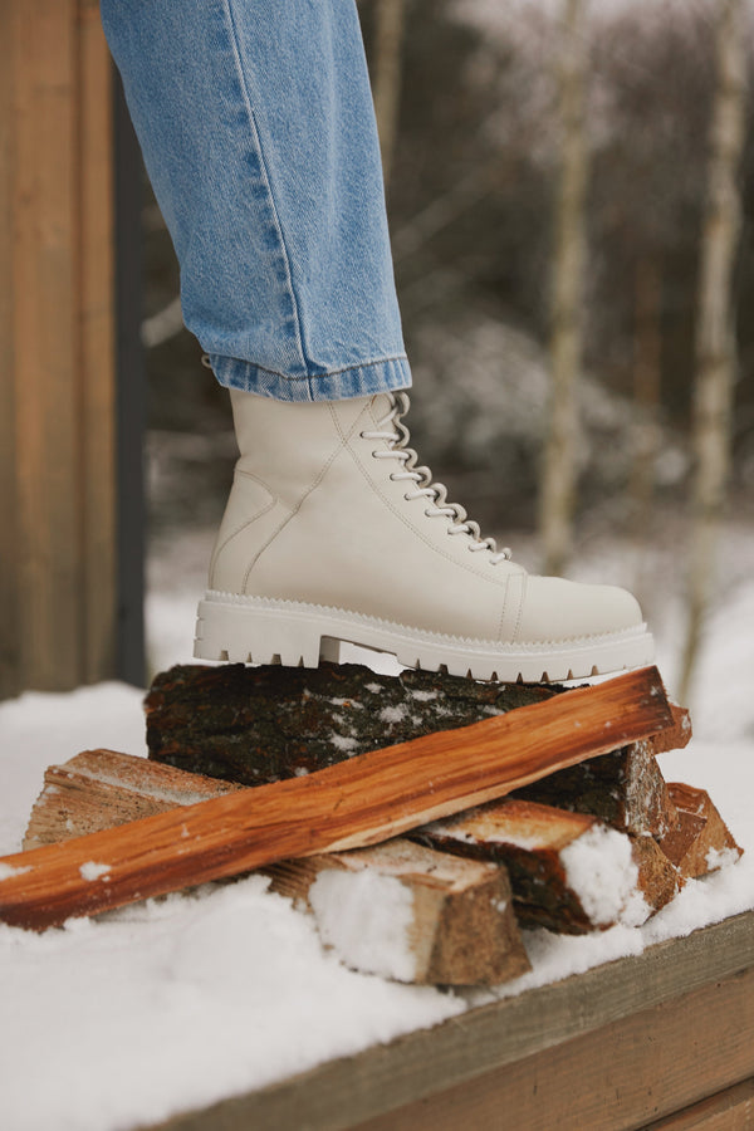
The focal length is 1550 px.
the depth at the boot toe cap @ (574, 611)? 99.0 centimeters.
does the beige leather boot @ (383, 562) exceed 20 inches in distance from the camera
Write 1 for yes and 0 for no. 1
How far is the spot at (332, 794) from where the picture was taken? 88.0 centimeters.
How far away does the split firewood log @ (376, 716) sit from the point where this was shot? 99.7 centimeters.
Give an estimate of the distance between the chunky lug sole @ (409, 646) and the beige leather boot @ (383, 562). 5.7 centimeters.
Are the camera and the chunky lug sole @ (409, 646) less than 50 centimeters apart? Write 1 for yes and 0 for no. 0
